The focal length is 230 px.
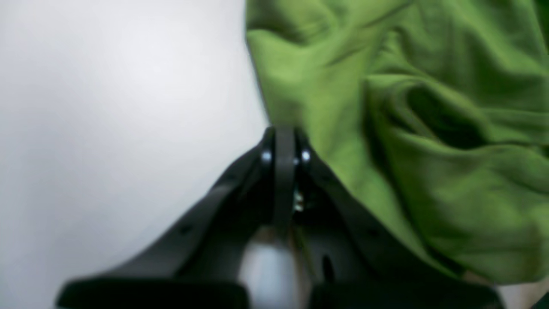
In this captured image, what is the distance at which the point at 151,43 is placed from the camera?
97mm

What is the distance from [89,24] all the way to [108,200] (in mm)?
69

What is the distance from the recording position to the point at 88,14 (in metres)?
0.090

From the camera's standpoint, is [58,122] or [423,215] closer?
[58,122]

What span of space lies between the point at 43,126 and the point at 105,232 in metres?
0.044

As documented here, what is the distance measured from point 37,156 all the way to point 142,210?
0.039 metres

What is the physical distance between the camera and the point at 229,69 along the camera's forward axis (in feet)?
0.358

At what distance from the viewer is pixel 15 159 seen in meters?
0.079

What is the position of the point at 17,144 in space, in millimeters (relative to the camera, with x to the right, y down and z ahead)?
(-91, -4, 79)

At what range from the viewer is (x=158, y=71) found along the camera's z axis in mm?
97

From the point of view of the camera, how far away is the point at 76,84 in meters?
0.087

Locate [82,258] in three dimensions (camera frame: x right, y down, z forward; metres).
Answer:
(-0.071, 0.037, 0.083)

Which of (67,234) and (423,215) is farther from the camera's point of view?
(423,215)

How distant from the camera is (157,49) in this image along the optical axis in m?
0.098

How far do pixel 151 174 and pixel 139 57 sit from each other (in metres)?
0.048

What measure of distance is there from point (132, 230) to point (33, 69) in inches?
2.71

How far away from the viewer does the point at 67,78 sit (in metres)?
0.086

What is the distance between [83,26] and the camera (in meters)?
0.089

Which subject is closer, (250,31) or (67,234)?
(67,234)

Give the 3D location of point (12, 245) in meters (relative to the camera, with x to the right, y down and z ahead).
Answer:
(-0.090, 0.030, 0.077)

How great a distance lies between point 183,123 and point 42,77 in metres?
0.051
